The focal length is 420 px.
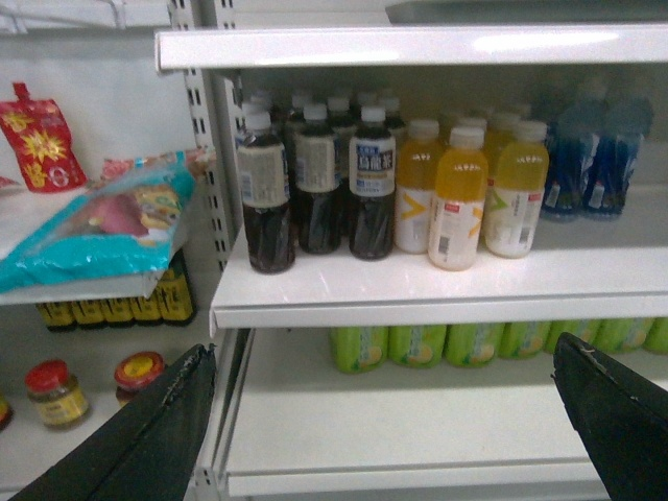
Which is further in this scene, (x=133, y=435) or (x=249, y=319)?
(x=249, y=319)

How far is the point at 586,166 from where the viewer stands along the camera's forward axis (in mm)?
685

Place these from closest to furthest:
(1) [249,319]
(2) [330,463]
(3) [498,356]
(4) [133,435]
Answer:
(4) [133,435] < (1) [249,319] < (2) [330,463] < (3) [498,356]

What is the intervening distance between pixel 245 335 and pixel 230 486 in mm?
327

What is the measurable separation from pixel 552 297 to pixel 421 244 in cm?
18.9

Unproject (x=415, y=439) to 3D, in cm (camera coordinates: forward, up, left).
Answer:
(66.1, -29.2, -12.1)

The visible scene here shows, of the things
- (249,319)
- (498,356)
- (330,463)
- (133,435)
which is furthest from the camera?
(498,356)

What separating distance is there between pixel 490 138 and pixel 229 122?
1.509 ft

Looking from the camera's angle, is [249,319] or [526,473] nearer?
[249,319]

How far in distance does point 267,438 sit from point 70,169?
577mm

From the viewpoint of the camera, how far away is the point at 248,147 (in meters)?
0.52

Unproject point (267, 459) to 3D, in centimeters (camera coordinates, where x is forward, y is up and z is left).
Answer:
(63.5, -31.1, 10.9)

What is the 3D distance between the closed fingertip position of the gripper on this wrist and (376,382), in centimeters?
69.7

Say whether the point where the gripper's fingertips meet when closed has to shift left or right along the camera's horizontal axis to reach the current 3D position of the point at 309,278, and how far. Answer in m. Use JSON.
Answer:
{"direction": "left", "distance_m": 0.051}

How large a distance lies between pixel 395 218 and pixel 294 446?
387 mm

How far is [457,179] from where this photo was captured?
1.744 ft

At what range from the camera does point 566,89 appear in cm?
69.3

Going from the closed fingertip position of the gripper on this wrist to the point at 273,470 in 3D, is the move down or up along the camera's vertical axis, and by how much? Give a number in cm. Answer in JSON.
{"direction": "down", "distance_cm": 29.7}

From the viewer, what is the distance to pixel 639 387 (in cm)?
7.8

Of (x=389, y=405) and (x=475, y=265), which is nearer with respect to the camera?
(x=475, y=265)

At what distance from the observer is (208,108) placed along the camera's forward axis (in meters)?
0.76

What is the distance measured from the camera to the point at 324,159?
0.57 meters

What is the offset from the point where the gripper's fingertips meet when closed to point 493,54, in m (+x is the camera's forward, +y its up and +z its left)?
(0.285, 0.209, -0.133)

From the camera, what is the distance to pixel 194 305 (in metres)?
0.93

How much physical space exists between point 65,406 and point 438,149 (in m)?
0.69

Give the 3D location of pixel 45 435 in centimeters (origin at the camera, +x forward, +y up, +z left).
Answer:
(67.2, -29.1, 47.3)

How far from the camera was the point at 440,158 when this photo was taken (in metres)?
0.56
